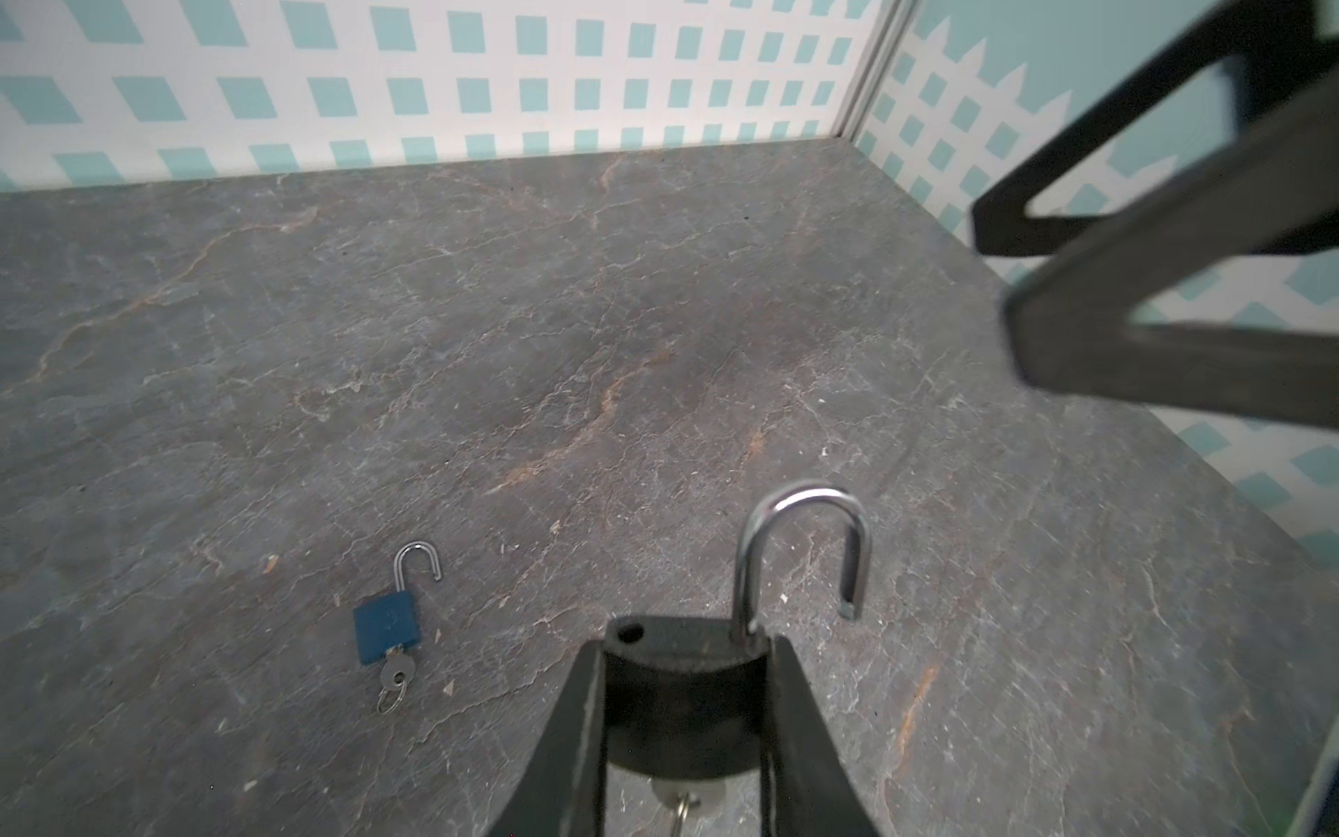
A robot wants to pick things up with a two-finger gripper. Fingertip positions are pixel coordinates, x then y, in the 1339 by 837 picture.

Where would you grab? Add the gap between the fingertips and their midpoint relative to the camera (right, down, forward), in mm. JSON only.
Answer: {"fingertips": [[331, 629], [444, 608]], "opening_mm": 50, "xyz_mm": [-146, 101, 236]}

